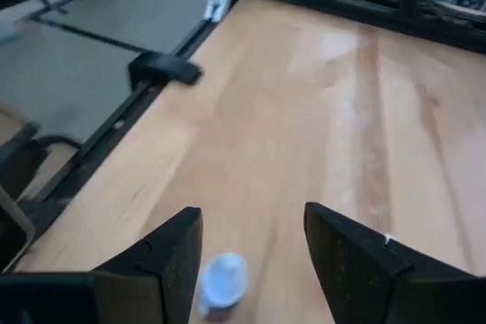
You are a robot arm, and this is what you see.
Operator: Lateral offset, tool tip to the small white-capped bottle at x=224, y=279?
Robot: Left by 0.4 inches.
